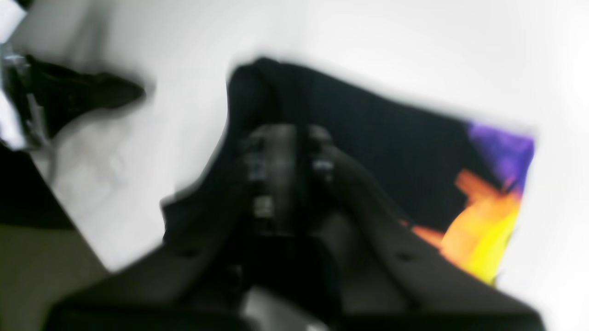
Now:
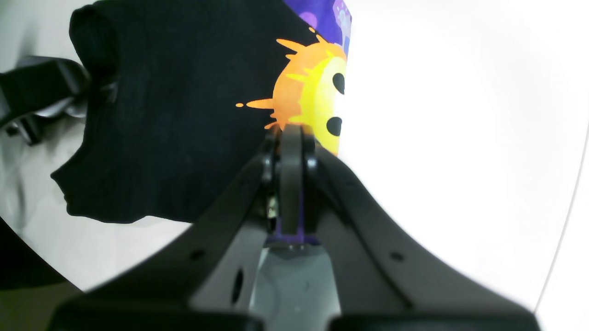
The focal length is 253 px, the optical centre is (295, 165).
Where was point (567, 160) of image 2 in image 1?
out of view
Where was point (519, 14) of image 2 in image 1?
out of view
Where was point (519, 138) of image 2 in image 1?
out of view
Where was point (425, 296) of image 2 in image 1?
on the gripper
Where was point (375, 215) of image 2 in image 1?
on the gripper
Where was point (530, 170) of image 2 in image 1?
out of view
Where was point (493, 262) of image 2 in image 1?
out of view
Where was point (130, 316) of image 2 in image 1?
on the gripper
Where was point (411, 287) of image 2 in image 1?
on the gripper
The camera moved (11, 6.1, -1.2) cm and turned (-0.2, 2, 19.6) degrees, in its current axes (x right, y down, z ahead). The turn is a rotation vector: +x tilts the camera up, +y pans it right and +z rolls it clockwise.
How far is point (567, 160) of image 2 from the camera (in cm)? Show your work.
In image 1: out of view, so can't triangulate
Depth ~ 16.8 cm
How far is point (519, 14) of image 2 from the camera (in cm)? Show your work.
In image 1: out of view, so can't triangulate
Depth ~ 18.8 cm
